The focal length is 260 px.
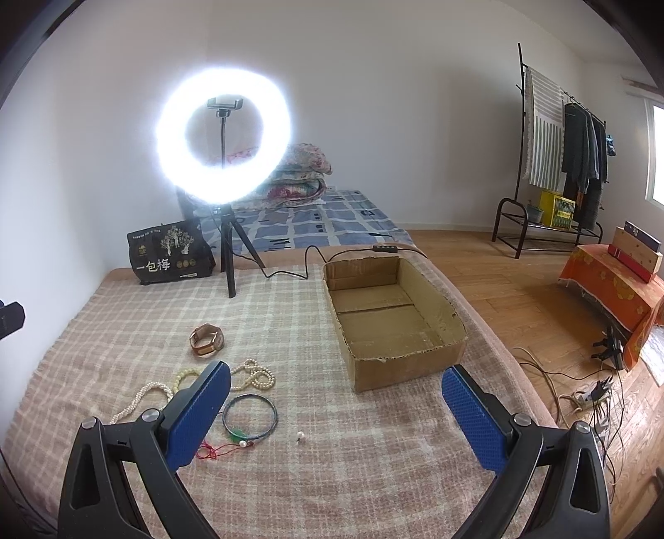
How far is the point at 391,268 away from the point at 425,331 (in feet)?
0.544

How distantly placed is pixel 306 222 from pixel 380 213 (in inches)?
13.91

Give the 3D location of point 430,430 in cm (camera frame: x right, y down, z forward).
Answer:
(11.6, 17.1, 25.6)

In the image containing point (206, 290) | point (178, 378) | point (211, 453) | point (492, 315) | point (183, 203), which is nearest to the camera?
point (211, 453)

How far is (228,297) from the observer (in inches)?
19.97

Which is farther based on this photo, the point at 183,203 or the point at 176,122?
the point at 183,203

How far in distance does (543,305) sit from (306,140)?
172.9cm

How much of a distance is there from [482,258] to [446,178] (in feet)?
2.254

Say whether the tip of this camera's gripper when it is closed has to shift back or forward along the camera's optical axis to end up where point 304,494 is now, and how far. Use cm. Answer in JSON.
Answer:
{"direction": "forward", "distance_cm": 6.7}

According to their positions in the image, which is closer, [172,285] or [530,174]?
[172,285]

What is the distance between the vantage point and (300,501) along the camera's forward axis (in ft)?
0.620

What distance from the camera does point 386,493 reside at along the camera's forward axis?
194mm

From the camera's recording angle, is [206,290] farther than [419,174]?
No

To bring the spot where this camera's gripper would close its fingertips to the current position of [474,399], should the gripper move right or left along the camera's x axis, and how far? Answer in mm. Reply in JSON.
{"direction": "right", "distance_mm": 49}

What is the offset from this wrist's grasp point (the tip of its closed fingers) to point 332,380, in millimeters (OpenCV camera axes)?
(-4, 88, 201)

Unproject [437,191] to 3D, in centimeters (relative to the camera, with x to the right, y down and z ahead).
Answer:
(79.1, -74.1, 174.2)

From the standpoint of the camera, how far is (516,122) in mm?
1411

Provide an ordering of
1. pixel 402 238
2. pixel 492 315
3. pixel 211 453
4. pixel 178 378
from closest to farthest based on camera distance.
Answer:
pixel 211 453, pixel 178 378, pixel 402 238, pixel 492 315

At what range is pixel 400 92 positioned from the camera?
1336 millimetres

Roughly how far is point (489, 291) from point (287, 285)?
105.7cm

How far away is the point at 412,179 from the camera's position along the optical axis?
5.531 ft

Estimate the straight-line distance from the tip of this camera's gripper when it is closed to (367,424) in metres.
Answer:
0.194

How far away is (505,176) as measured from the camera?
1673 mm

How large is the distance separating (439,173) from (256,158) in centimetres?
167.0

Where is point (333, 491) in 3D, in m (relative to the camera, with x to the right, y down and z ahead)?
(-0.001, 0.207, 0.200)

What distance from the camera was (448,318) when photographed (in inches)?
14.45

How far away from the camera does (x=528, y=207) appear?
1.455 m
